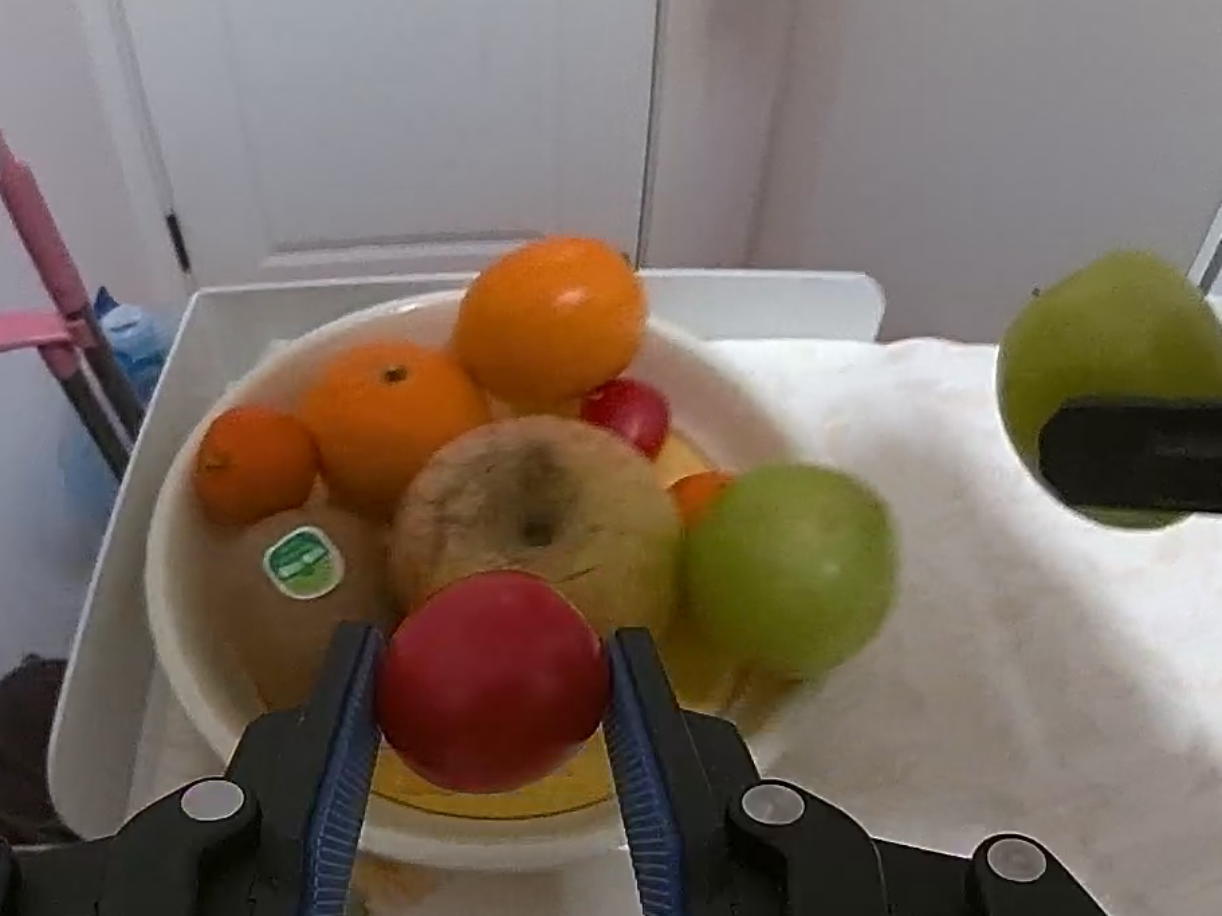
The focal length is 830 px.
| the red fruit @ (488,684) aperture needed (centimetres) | 3.1 |
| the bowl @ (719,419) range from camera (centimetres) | 26.7 |
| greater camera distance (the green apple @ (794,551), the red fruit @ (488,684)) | green apple |
